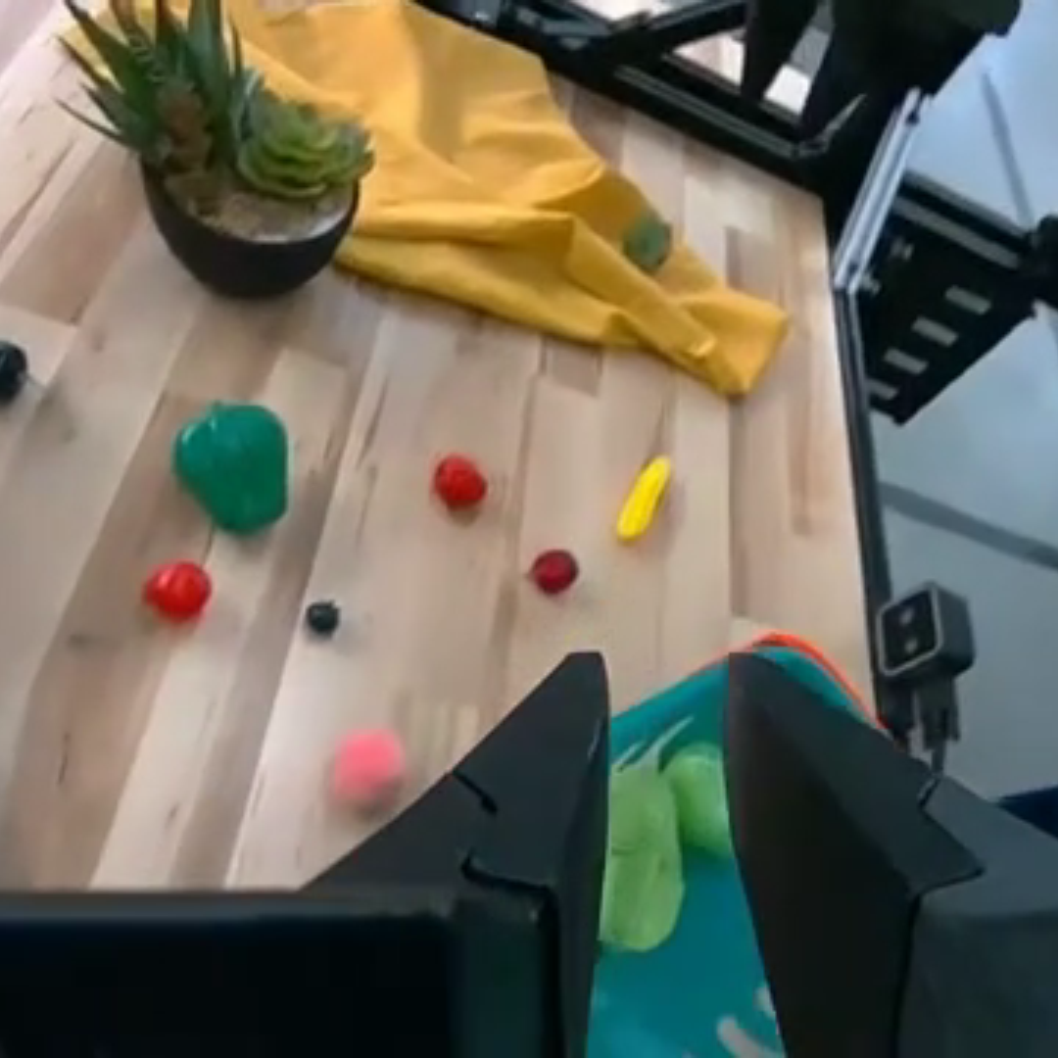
is the green toy pepper seen at x=230, y=442 less than 0.02 metres across

nope

In camera-relative terms, what left/right, up/down and forward/back movement carries the pink ball seen at x=368, y=762 to the position of the green toy pepper seen at x=230, y=442? Use m.

left 0.063 metres; up 0.129 metres; forward 0.021 metres

